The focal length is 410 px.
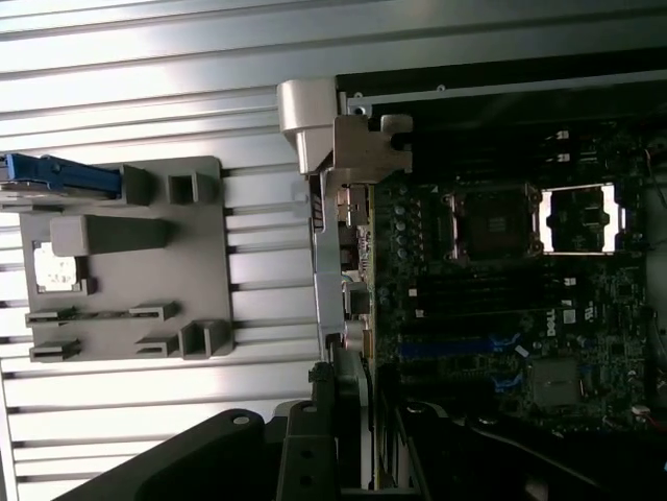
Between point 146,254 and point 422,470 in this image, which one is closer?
point 422,470

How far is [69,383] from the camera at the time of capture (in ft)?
1.481

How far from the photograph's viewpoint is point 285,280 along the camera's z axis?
16.83 inches

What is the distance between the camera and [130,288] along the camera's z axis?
16.98 inches

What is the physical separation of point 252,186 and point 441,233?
195 mm

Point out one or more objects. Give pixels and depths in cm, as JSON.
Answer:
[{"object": "gpu", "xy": [361, 402], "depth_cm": 12.9}]

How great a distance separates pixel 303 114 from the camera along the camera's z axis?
25.0cm

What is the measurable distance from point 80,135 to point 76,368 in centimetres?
25.4

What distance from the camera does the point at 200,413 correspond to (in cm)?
44.2

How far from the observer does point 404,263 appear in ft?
1.318

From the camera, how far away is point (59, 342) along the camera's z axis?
432 mm

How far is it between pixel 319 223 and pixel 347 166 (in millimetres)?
144

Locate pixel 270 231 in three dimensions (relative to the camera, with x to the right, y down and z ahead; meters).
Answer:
(-0.064, -0.025, 0.425)

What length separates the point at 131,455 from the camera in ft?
1.476

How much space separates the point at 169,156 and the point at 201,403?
0.266 m

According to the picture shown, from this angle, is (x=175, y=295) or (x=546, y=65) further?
(x=175, y=295)

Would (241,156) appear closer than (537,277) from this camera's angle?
No

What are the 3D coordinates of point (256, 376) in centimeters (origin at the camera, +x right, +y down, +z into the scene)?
(-8.0, 12.8, 43.6)
